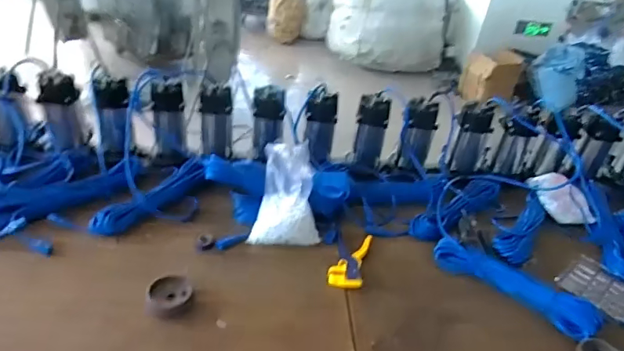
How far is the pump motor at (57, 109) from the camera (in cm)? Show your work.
Edge pixels: (55, 69), (62, 150)
Actual size ≈ 21.9 cm
Apparent size = √((62 - 55)² + (150 - 69)²) = 81 px
Focal length ≈ 460 px
Depth = focal length × actual size / apparent size = 460 × 21.9 / 81 = 124.4 cm
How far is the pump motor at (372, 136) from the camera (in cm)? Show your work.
Edge pixels: (377, 92), (364, 169)
Actual size ≈ 22.3 cm
Apparent size = √((377 - 364)² + (169 - 92)²) = 78 px
Depth = focal length × actual size / apparent size = 460 × 22.3 / 78 = 131.5 cm
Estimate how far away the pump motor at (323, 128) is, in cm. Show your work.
Edge pixels: (323, 93), (319, 165)
Actual size ≈ 20.0 cm
Apparent size = √((323 - 319)² + (165 - 93)²) = 72 px
Depth = focal length × actual size / apparent size = 460 × 20.0 / 72 = 127.8 cm
